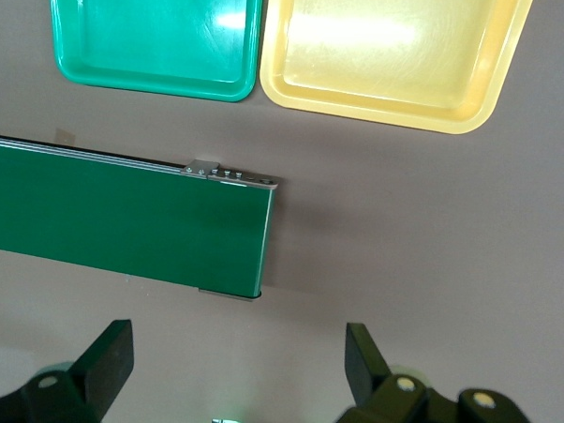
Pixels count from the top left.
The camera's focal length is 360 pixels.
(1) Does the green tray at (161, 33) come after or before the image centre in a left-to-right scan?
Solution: Before
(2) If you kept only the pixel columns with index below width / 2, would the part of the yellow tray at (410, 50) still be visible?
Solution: No
